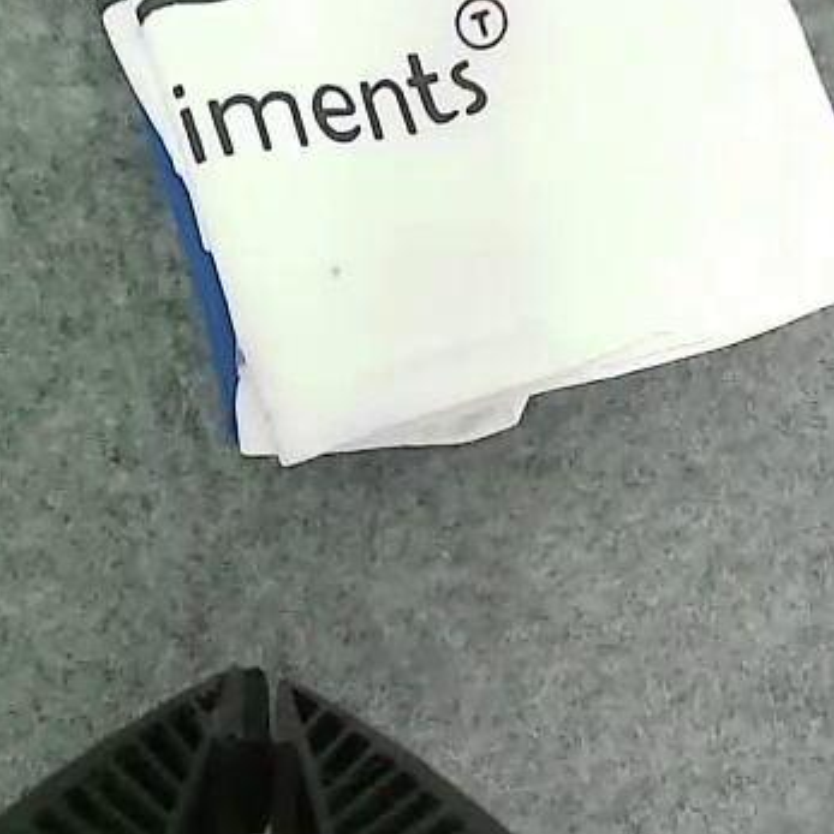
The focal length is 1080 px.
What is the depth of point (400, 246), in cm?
23.5
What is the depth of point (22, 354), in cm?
25.5
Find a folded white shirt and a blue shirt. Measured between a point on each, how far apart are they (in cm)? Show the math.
Folded white shirt: at (510, 191), depth ≈ 24.3 cm
Blue shirt: at (193, 248), depth ≈ 25.1 cm
Difference in the image plane ≈ 7.3 cm
Depth difference = 25.1 - 24.3 = 0.8 cm
Straight-line distance = √(difference in the image plane² + depth difference²) = √(7.3² + 0.8²) = 7.3 cm
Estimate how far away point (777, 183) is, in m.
0.243
